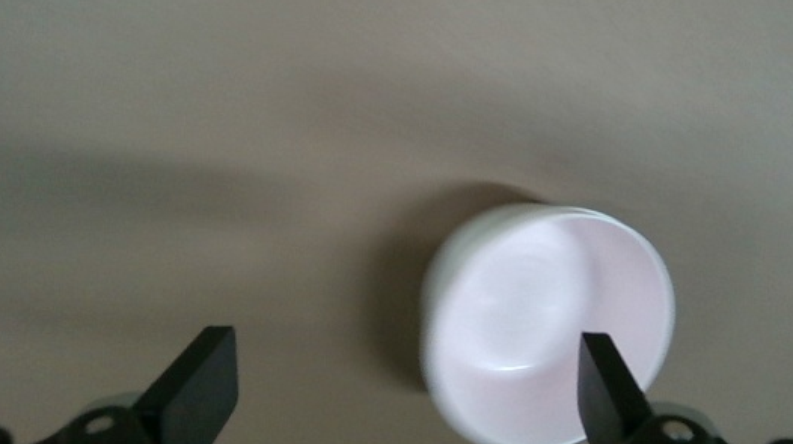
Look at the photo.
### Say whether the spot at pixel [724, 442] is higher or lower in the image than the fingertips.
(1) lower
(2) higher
1

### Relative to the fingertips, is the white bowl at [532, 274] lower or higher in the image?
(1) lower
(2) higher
2

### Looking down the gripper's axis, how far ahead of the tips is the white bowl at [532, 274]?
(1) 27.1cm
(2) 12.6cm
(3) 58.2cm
2

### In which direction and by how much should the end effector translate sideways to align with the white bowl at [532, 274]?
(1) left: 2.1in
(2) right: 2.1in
2

